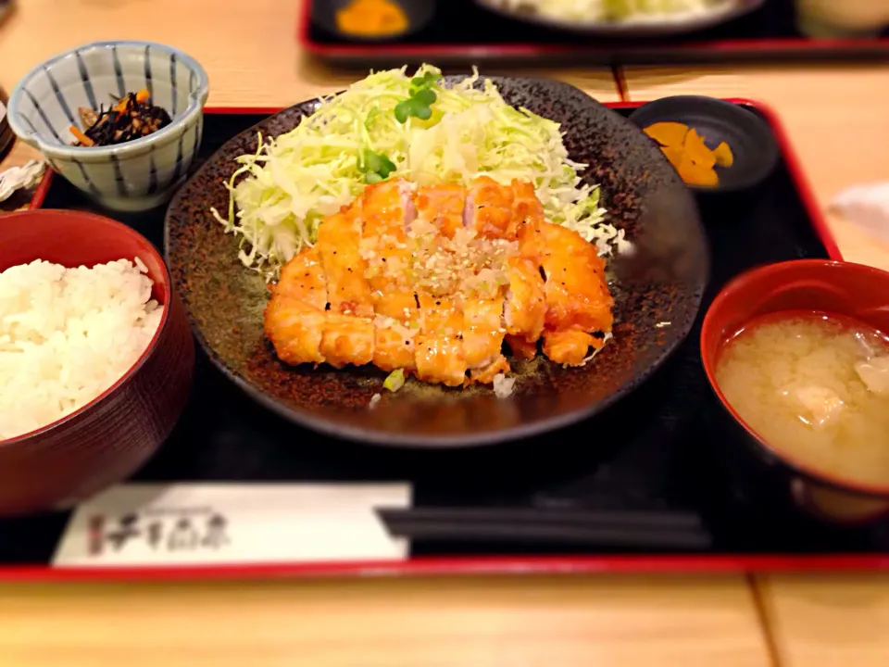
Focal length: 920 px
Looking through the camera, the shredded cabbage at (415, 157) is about 46 centimeters away.
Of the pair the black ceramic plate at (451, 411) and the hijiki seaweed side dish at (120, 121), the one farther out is the hijiki seaweed side dish.
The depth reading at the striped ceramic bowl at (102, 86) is 49 centimeters.
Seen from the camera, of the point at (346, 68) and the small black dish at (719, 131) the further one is the point at (346, 68).
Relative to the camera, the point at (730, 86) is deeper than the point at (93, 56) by 8 centimeters.
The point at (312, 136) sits 47 centimeters from the camera.
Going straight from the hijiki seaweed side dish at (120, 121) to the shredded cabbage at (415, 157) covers 15 centimeters.
